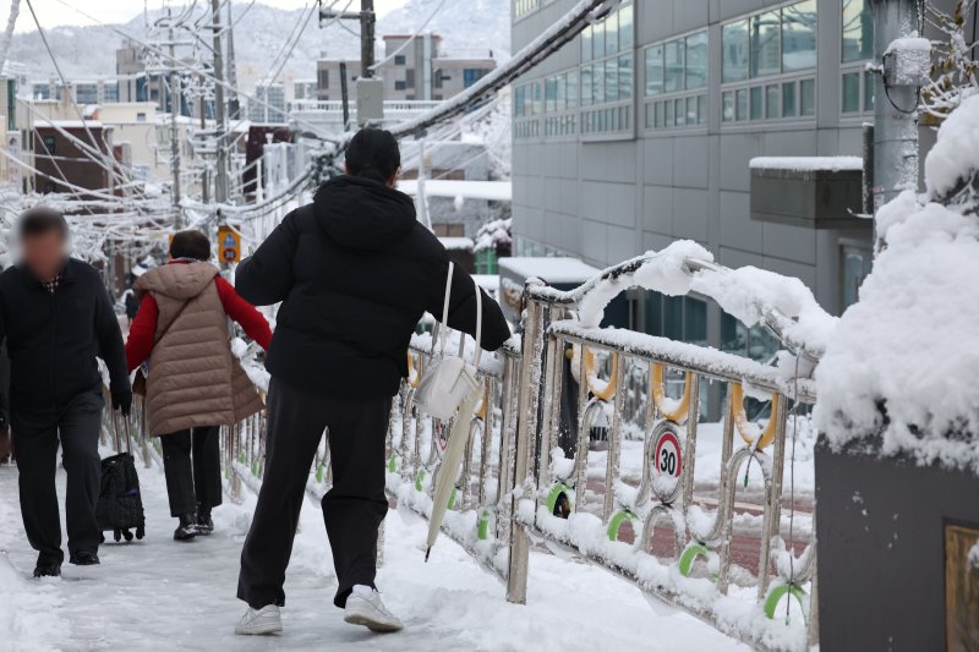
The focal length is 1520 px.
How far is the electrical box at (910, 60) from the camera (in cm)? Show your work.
Edge pixels: (907, 35), (907, 86)
Actual span ≈ 29.6 cm
Span in the image = 86 - 35 = 51 px
Distance = focal length * actual span / span in the image = 1520 * 29.6 / 51 = 882.2 cm
